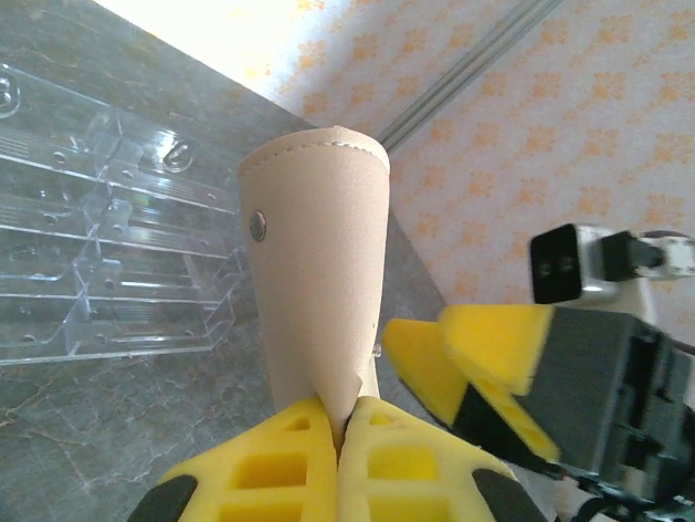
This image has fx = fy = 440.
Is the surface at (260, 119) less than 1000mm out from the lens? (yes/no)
Yes
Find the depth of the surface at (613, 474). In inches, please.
Approx. 5.8in
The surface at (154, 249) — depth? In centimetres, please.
Approx. 28.4cm
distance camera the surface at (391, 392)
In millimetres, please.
Approx. 461mm
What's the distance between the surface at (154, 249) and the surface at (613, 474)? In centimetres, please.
Approx. 26.9cm
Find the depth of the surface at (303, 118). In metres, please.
Approx. 0.777m
